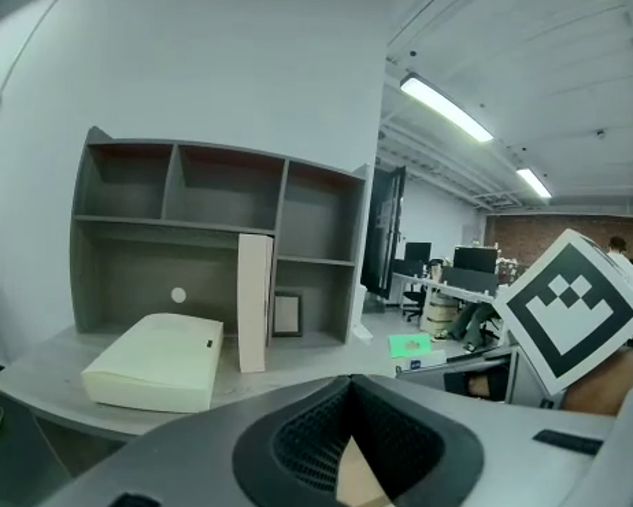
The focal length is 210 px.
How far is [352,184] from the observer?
690 mm

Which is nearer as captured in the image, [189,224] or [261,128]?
[189,224]

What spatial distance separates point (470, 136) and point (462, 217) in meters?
2.32

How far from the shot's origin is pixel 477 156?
2.60m

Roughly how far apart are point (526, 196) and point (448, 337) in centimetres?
361.9

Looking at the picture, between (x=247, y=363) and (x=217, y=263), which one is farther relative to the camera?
(x=217, y=263)

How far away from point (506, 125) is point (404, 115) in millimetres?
1300

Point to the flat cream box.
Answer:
(155, 361)

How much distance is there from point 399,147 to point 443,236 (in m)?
2.10

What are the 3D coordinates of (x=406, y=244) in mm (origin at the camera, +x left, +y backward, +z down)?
(-1560, -3412, -178)

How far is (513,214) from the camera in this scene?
11.670 ft

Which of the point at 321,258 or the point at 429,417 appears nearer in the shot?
the point at 429,417

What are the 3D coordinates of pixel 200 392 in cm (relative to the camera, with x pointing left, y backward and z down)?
(20.8, -29.4, 23.3)

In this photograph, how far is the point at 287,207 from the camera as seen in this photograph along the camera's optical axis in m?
0.70

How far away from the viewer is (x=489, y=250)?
1.90 meters

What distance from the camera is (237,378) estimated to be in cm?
41.5

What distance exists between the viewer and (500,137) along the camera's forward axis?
2.00 metres

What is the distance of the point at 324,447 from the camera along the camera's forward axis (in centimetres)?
7.0
